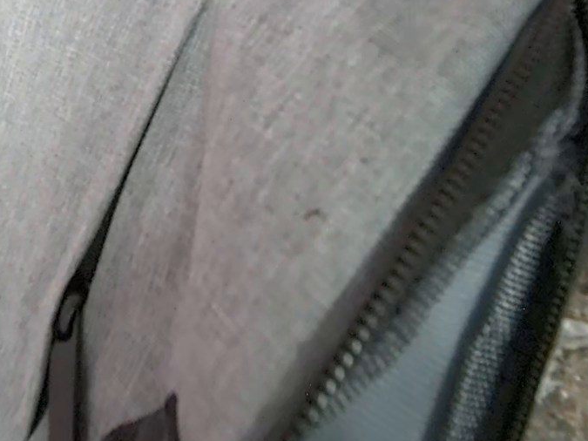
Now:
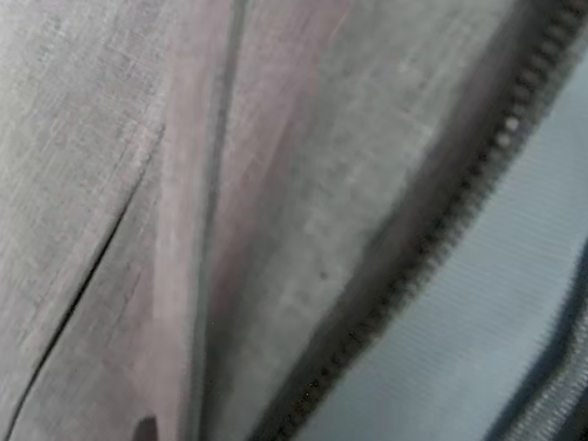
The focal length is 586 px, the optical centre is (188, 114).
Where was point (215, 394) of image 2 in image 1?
moved
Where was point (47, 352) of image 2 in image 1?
out of view
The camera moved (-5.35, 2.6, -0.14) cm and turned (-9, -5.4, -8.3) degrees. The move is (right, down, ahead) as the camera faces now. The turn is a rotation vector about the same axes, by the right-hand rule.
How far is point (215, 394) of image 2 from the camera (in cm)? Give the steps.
Same point in image 1: it moved, so can't triangulate
Estimated depth ~ 7.9 cm
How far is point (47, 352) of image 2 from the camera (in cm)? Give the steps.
Same point in image 1: out of view, so can't triangulate
Estimated depth ~ 15.1 cm
